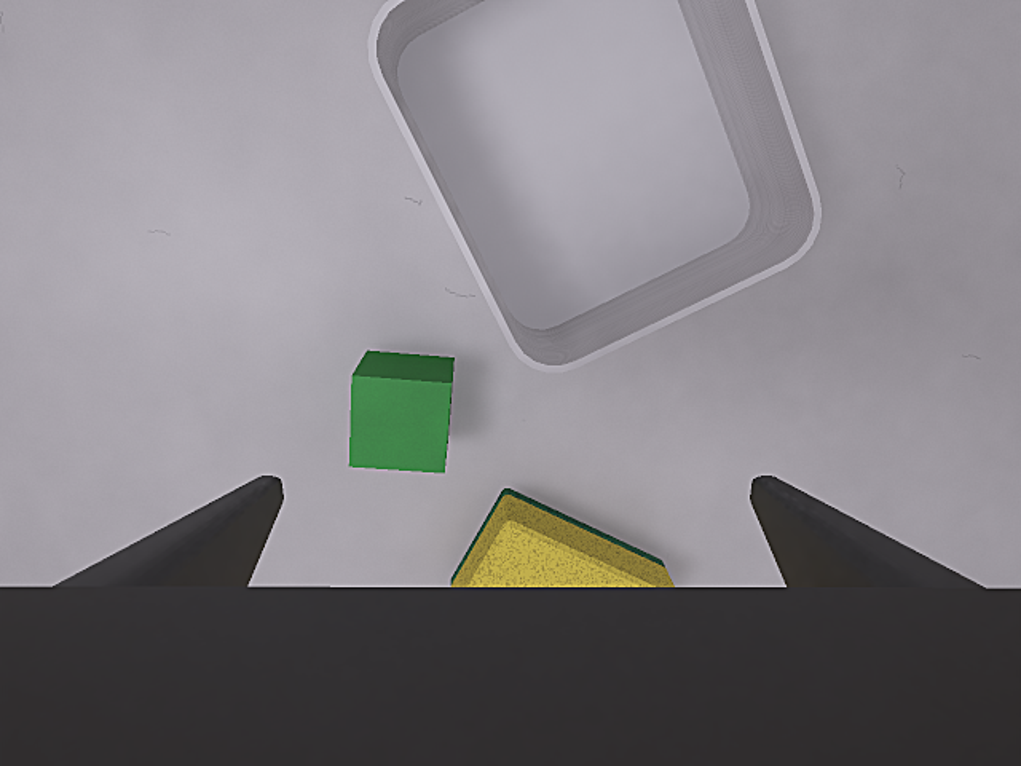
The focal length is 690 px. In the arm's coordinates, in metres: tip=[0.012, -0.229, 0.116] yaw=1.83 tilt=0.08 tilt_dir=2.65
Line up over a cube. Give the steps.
Cube: pixel (401, 412)
Going straight down, the gripper lands at: (496, 320)
Gap right in the picture ≈ -0.038 m
Gap up in the picture ≈ -0.028 m
Picture right, in the arm's axes = (cos(yaw), sin(yaw)) = (cos(1.83), sin(1.83)) = (-0.256, 0.967)
Picture up, in the arm's axes = (-sin(yaw), cos(yaw)) = (-0.967, -0.256)
Move = gap right × picture right + gap up × picture up = -0.038 × (-0.256, 0.967) + (-0.028) × (-0.967, -0.256) = (0.037, -0.030) m
New position = tip + move = (0.012, -0.229) + (0.037, -0.030) = (0.049, -0.259) m
Distance to move = √(0.037² + (-0.030)²) = 0.048 m
Lined up to begin with (within 0.02 m)? 0.048 ≥ 0.02, so no
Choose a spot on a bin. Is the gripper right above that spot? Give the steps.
Bin: pixel (599, 158)
Going straight down, the gripper lands at: (496, 320)
Gap right in the picture ≈ 0.041 m
Gap up in the picture ≈ 0.067 m
Picture right, in the arm's axes = (cos(yaw), sin(yaw)) = (cos(1.83), sin(1.83)) = (-0.256, 0.967)
Picture up, in the arm's axes = (-sin(yaw), cos(yaw)) = (-0.967, -0.256)
Move = gap right × picture right + gap up × picture up = 0.041 × (-0.256, 0.967) + 0.067 × (-0.967, -0.256) = (-0.075, 0.022) m
New position = tip + move = (0.012, -0.229) + (-0.075, 0.022) = (-0.063, -0.207) m
Distance to move = √((-0.075)² + 0.022²) = 0.078 m
Lined up (within 0.02 m)? 0.078 ≥ 0.02, so no
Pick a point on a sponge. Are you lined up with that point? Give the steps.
Sponge: pixel (551, 552)
Going straight down, the gripper lands at: (496, 320)
Gap right in the picture ≈ 0.021 m
Gap up in the picture ≈ -0.095 m
Picture right, in the arm's axes = (cos(yaw), sin(yaw)) = (cos(1.83), sin(1.83)) = (-0.256, 0.967)
Picture up, in the arm's axes = (-sin(yaw), cos(yaw)) = (-0.967, -0.256)
Move = gap right × picture right + gap up × picture up = 0.021 × (-0.256, 0.967) + (-0.095) × (-0.967, -0.256) = (0.086, 0.045) m
New position = tip + move = (0.012, -0.229) + (0.086, 0.045) = (0.098, -0.184) m
Distance to move = √(0.086² + 0.045²) = 0.097 m
Lined up (within 0.02 m)? 0.097 ≥ 0.02, so no
